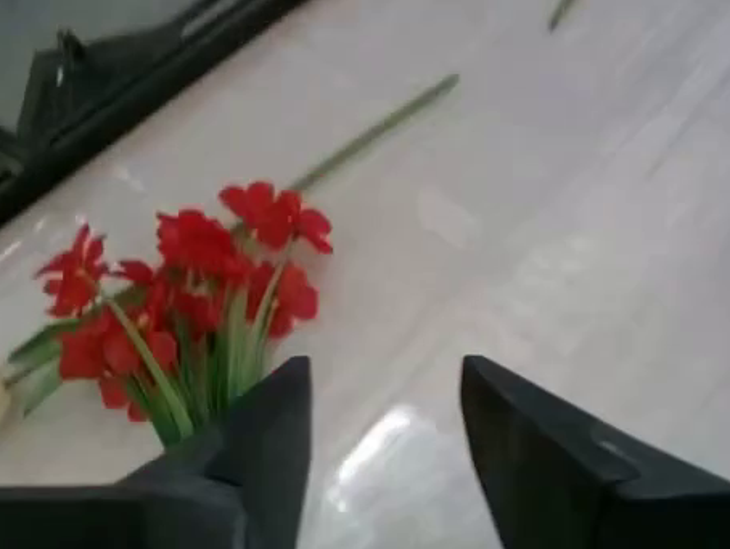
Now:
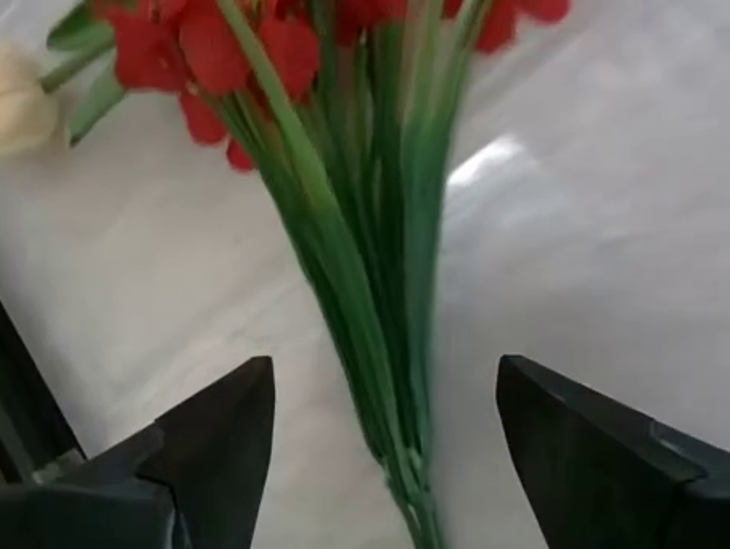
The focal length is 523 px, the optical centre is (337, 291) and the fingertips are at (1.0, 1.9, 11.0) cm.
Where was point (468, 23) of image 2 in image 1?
[262, 323]
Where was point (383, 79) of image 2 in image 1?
[217, 356]
